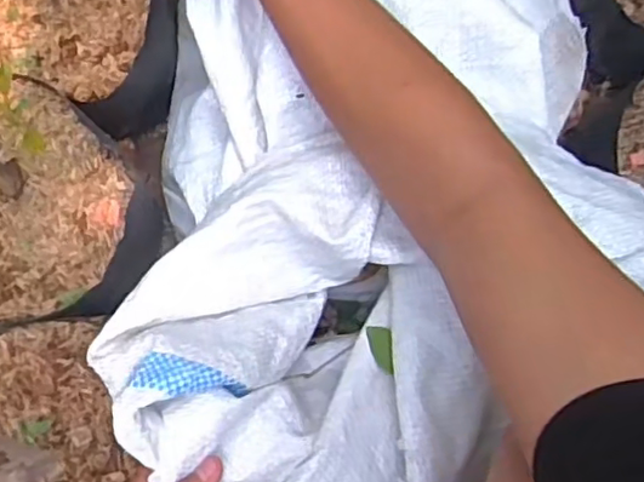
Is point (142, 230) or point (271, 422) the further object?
point (142, 230)

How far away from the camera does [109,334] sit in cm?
40.1

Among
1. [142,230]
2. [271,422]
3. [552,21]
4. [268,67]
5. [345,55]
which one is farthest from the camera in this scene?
[142,230]

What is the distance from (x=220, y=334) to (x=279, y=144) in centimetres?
13.0

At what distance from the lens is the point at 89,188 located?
444 mm

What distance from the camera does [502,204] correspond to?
0.309 meters

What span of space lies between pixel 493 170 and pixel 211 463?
197 mm

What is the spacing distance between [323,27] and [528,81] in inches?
6.83

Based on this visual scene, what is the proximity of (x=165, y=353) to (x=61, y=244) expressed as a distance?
0.416 feet

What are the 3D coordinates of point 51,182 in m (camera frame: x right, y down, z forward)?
(-0.174, -0.038, 0.441)

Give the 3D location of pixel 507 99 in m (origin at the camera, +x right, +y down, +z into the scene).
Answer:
(0.116, -0.091, 0.474)

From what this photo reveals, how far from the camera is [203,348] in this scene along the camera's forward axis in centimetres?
36.8

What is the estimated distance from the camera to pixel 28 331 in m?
0.424

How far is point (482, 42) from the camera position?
1.531ft

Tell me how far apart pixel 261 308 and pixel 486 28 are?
22.6 cm

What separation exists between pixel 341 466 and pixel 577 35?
1.249 ft

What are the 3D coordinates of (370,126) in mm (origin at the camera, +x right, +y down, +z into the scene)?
(22, -55, 348)

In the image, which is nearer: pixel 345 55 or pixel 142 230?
pixel 345 55

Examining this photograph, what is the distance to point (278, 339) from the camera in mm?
398

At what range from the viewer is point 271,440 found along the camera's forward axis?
0.386 m

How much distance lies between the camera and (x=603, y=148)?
2.023 feet

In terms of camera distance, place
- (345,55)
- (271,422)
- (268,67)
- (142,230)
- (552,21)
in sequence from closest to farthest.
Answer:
(345,55) → (271,422) → (268,67) → (552,21) → (142,230)

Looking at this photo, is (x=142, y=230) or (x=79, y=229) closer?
(x=79, y=229)
